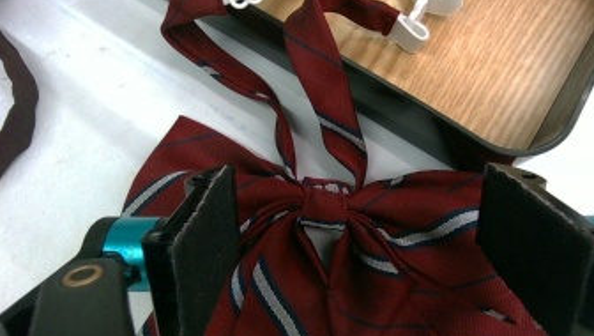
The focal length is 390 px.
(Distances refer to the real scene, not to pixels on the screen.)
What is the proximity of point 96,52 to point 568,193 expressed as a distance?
0.631 feet

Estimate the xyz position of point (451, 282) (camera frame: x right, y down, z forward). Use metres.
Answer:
(0.046, 0.034, 0.112)

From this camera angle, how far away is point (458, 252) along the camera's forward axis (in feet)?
0.367

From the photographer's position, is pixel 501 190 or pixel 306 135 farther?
pixel 306 135

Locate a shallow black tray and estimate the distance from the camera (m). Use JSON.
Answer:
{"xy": [510, 76], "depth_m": 0.135}

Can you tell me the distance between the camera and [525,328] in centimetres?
11.4

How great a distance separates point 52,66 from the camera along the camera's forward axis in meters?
0.165

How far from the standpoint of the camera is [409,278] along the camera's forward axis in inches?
4.62

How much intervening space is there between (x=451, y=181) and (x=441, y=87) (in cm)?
3.6

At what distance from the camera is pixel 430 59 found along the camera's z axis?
0.461ft

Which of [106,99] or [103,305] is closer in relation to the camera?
[103,305]

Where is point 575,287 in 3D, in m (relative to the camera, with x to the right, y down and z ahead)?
(0.047, 0.020, 0.062)

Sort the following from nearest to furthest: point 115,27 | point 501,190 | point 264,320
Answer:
point 501,190, point 264,320, point 115,27

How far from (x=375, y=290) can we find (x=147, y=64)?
0.125 metres

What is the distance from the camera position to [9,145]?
5.76 inches

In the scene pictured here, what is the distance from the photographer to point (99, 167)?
15.0 centimetres

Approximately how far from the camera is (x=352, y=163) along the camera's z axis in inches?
5.11

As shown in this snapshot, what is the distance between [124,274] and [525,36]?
15.2cm

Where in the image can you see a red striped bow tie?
(324,229)
